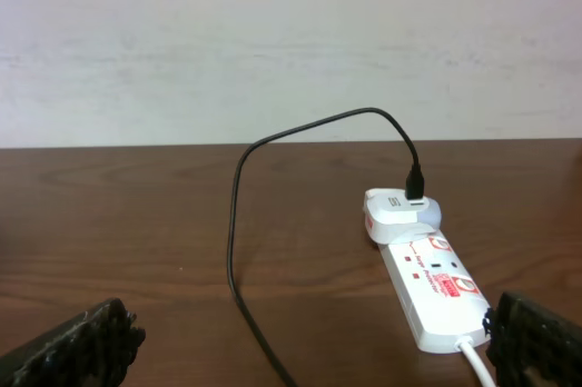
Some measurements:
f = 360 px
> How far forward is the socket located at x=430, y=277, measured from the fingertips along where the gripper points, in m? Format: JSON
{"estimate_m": 0.176}
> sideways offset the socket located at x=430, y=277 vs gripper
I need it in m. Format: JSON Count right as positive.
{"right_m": 0.105}
